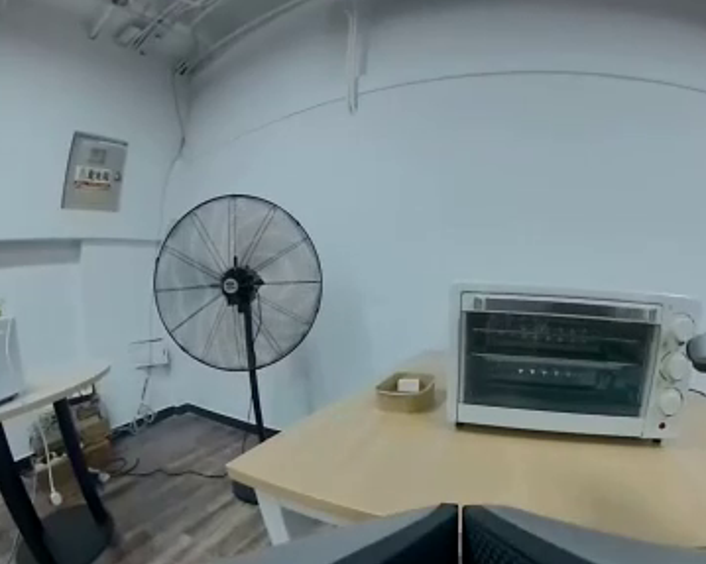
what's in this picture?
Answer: a room with pale walls, a wooden-topped table holding a white toaster oven and a small tray, and a big black fan standing near the corner.
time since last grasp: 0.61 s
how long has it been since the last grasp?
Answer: 0.61 s
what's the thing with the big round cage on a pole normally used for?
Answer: blowing air to cool people
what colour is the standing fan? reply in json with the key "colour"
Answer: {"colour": "black"}
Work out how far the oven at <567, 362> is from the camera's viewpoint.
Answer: 0.39m.
